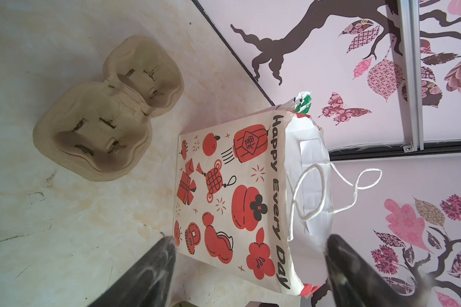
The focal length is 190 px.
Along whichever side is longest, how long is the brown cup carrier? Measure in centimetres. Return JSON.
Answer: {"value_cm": 21.6}
